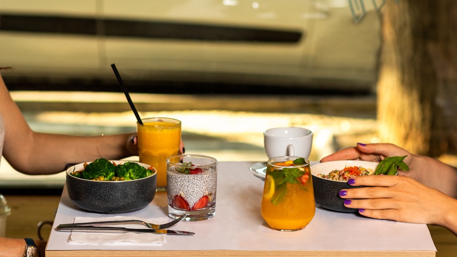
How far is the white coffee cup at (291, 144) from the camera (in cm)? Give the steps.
Opposite edges: (264, 142), (312, 142)
Actual size ~ 8.5 cm
Size in pixels = 312 - 264 = 48 px
Focal length ~ 1050 px
Distance from the camera = focal length * actual size / size in pixels = 1050 * 8.5 / 48 = 185.9 cm
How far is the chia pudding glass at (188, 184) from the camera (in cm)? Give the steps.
Opposite edges: (191, 154), (191, 221)
Actual size ~ 10.4 cm
Size in pixels = 221 - 154 = 67 px
Distance from the camera = focal length * actual size / size in pixels = 1050 * 10.4 / 67 = 163.0 cm
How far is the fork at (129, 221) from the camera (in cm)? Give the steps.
Opposite edges: (57, 227), (185, 217)
Actual size ~ 19.7 cm
Size in pixels = sqrt((185 - 57)**2 + (227 - 217)**2) = 128 px
Distance from the camera = focal length * actual size / size in pixels = 1050 * 19.7 / 128 = 161.6 cm
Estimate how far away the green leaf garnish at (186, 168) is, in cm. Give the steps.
Opposite edges: (176, 168), (193, 168)
Actual size ~ 2.8 cm
Size in pixels = 193 - 176 = 17 px
Distance from the camera = focal length * actual size / size in pixels = 1050 * 2.8 / 17 = 172.9 cm
